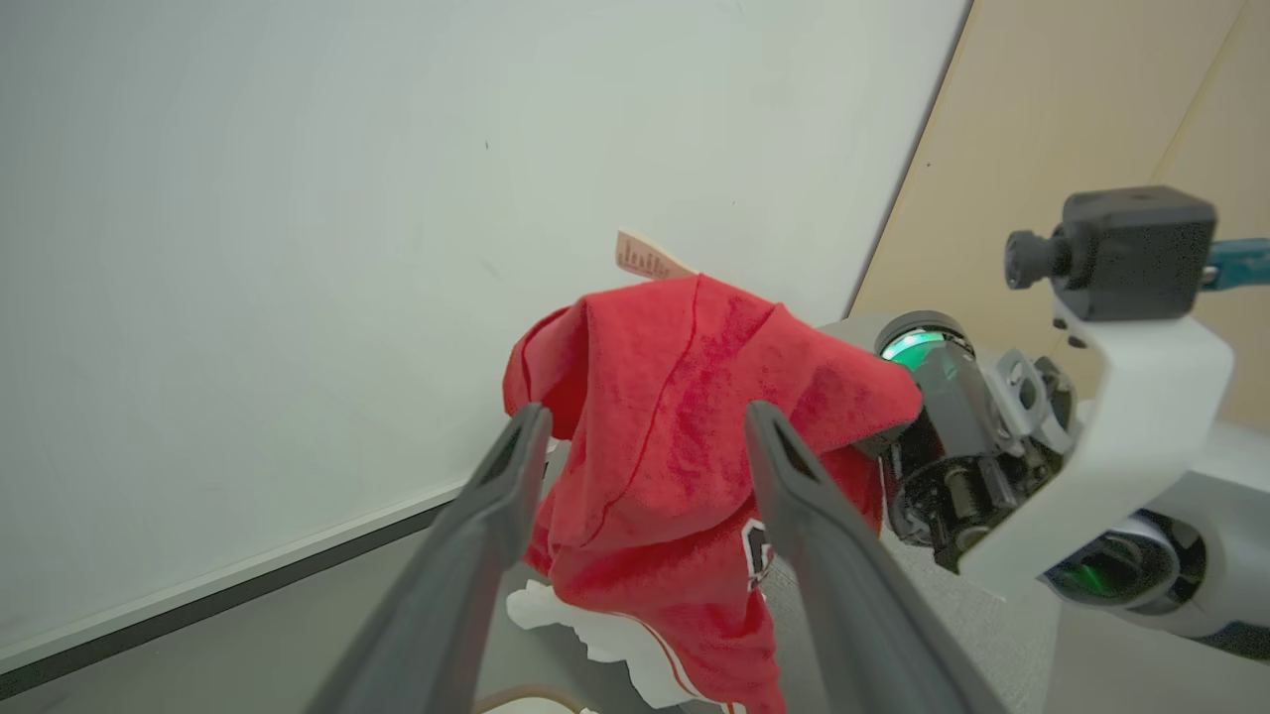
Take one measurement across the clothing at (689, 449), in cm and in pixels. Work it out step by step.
True span ≈ 13.7 cm
Endpoints: (606, 612), (765, 302)
Span in the image = √((765 - 606)² + (612 - 302)²) = 348 px
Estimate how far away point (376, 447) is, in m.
0.683
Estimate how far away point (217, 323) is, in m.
0.490
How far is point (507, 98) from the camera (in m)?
0.604
